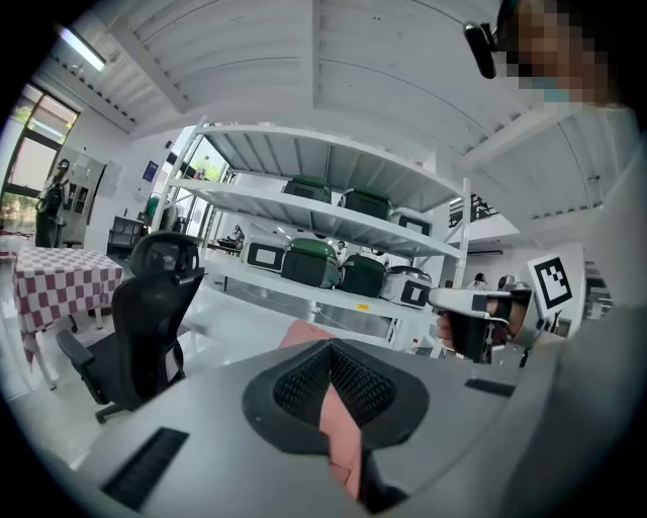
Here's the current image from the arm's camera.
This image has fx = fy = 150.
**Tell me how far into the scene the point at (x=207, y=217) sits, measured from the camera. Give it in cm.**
427.7 cm.

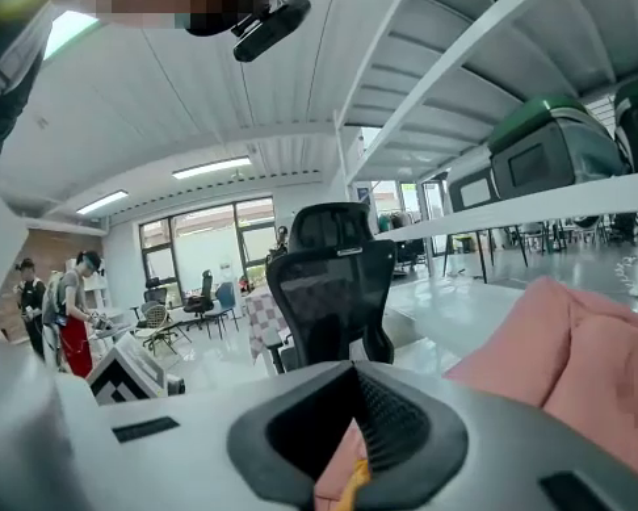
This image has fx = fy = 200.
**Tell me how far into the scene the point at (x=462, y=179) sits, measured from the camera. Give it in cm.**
59.2 cm.

